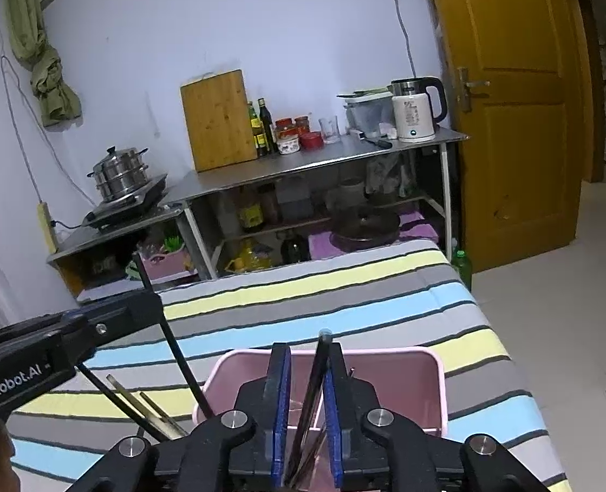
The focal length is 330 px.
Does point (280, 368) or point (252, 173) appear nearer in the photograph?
point (280, 368)

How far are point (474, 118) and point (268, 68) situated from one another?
934 mm

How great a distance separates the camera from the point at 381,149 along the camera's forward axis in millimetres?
1158

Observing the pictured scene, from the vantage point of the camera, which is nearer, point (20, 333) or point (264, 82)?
point (20, 333)

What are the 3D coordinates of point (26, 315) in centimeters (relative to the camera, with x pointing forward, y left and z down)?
(101.9, 116.3, 26.8)

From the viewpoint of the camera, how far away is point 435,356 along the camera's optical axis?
18.0 centimetres

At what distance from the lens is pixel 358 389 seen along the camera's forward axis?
90mm

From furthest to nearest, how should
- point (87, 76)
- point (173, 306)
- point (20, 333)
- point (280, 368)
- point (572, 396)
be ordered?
point (87, 76) → point (572, 396) → point (173, 306) → point (20, 333) → point (280, 368)

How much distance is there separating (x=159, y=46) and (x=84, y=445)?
63.82 inches

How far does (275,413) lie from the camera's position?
78 millimetres

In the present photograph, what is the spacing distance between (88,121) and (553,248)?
2.626m

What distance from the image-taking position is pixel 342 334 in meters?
0.409

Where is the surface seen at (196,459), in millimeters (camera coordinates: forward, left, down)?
(59, 23, 46)

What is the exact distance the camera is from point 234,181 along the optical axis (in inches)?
46.61

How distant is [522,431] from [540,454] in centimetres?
3.1

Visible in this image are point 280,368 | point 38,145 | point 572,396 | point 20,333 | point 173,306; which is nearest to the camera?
point 280,368

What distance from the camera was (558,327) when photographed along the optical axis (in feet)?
3.508

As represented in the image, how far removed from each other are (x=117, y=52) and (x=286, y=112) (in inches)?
36.65

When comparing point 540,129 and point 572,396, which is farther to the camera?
point 540,129

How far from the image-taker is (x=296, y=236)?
1643 millimetres

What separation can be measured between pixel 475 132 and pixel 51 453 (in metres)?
1.592

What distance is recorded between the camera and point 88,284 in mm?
1374

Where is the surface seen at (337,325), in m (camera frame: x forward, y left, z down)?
(0.430, -0.046, 0.104)
